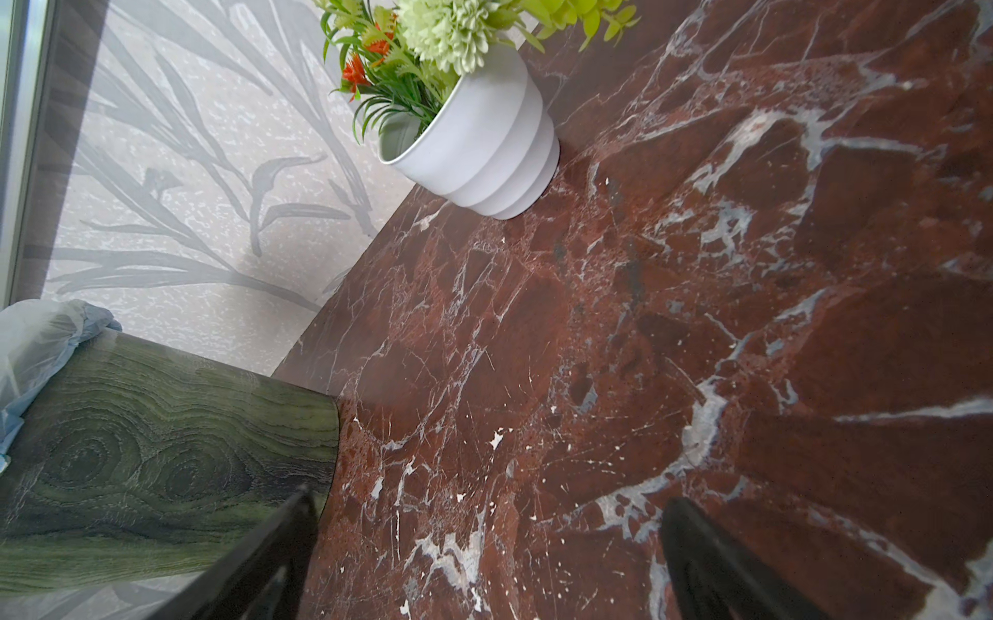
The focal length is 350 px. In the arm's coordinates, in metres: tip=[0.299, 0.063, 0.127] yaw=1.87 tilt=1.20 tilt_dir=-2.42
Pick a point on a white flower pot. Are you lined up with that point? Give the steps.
White flower pot: at (484, 156)
Going straight down, the gripper lands at: (660, 521)
Error right in the picture ≈ -0.037 m
Error up in the picture ≈ 0.215 m
Picture right, in the arm's axes = (cos(yaw), sin(yaw)) = (cos(1.87), sin(1.87)) = (-0.295, 0.956)
Picture up, in the arm's axes = (-sin(yaw), cos(yaw)) = (-0.956, -0.295)
Move = error right · picture right + error up · picture up = -0.037 · (-0.295, 0.956) + 0.215 · (-0.956, -0.295) = (-0.195, -0.099) m
Target = tip + move = (0.299, 0.063) + (-0.195, -0.099) = (0.104, -0.036) m
Distance to move = √((-0.195)² + (-0.099)²) = 0.219 m
Lined up (within 0.02 m)? 0.219 ≥ 0.02, so no
